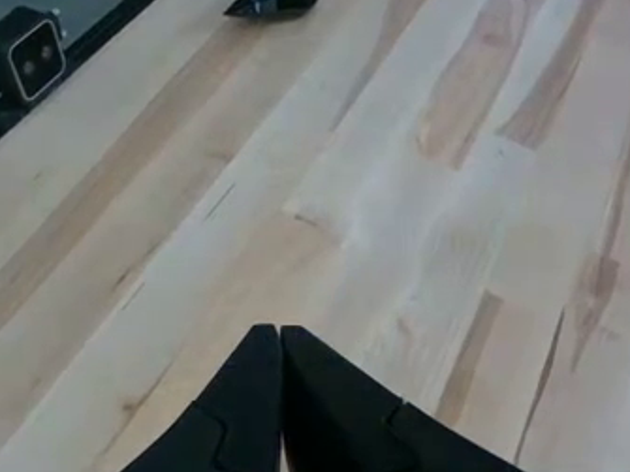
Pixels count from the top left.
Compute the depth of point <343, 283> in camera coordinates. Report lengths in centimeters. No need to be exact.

Its depth is about 36 cm.

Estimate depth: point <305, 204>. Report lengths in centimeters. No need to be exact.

I'd say 39 cm.

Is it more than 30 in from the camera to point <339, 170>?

No.

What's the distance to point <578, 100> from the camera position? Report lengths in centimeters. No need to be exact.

Roughly 49 cm from the viewpoint.

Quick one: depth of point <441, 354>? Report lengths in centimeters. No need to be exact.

Estimated at 35 cm.

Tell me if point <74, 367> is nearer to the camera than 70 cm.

Yes.

